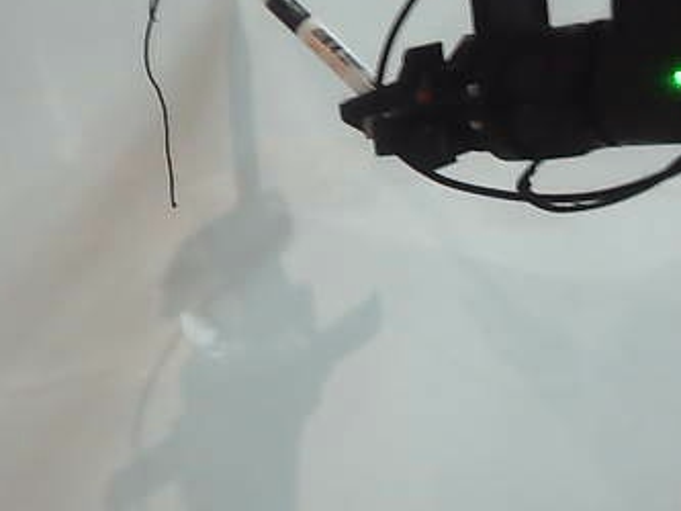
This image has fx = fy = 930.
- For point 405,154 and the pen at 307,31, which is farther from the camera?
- The pen at 307,31
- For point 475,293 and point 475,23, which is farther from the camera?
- Point 475,293
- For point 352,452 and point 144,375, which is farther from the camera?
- Point 352,452
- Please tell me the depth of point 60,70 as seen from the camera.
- 51 cm
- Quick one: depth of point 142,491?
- 57 cm
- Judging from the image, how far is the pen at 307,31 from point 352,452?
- 29 cm
